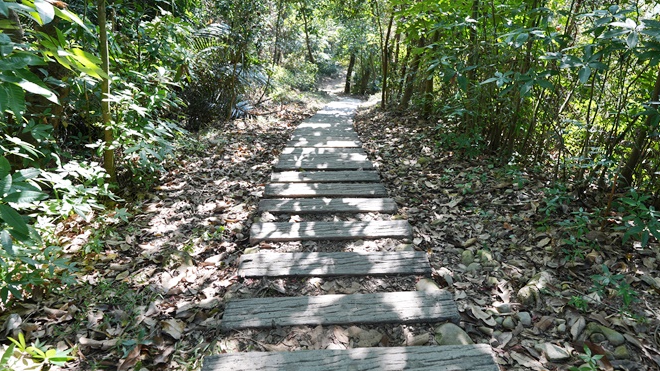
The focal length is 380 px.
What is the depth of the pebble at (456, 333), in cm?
199.1
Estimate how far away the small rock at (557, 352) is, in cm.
191.4
